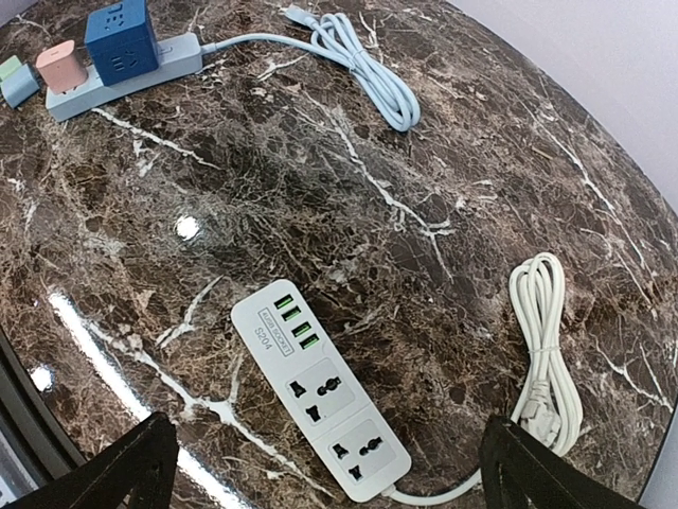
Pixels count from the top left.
Operator: For a 2cm opening, is the white power strip at (323, 397) narrow enough?
Robot: no
